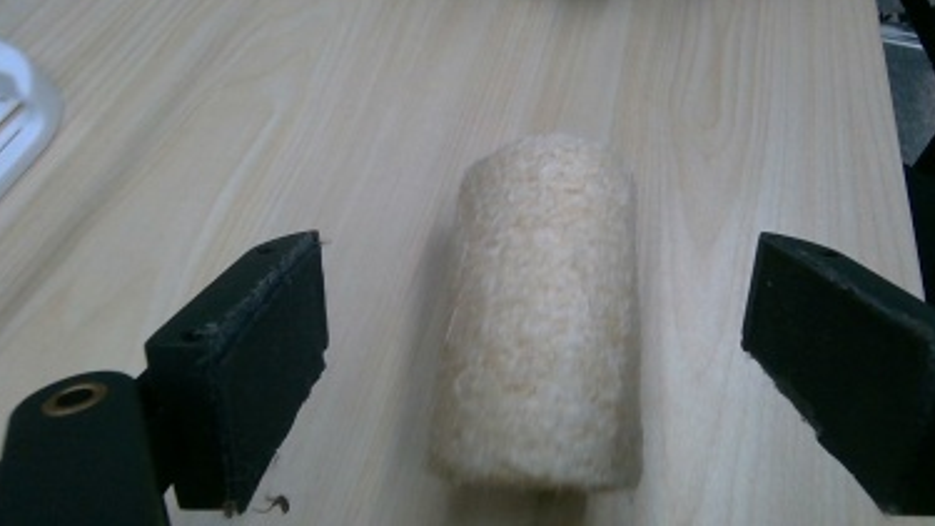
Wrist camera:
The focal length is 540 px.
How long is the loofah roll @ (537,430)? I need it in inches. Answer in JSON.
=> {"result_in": 3.1}
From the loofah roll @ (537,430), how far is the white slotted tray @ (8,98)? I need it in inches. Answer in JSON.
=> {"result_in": 9.1}
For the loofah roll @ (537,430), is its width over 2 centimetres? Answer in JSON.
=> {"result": true}
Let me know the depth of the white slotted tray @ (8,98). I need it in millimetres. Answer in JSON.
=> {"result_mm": 201}
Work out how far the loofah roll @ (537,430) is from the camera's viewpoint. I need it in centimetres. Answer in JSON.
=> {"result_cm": 10.2}
